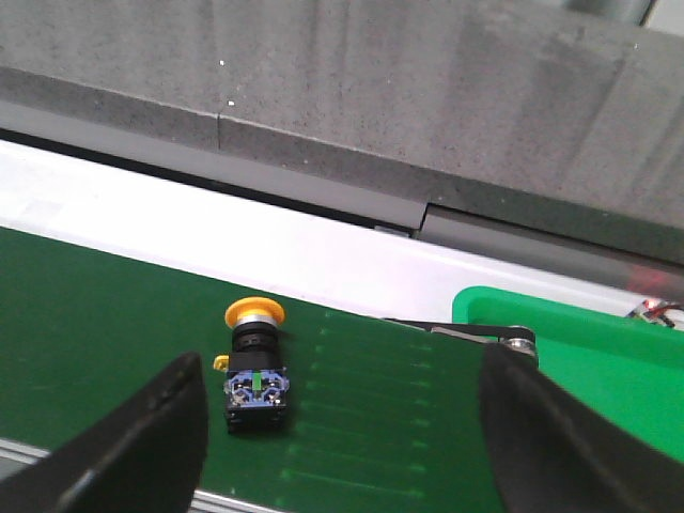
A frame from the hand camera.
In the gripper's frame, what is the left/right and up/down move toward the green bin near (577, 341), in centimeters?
21.2 cm to the right; 18.1 cm down
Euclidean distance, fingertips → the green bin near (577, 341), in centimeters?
42.7 cm
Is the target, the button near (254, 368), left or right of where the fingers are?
Left
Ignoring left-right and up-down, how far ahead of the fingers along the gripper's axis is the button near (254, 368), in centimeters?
15.7 cm
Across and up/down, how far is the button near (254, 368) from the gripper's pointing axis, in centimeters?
5.2 cm to the left; 10.0 cm down
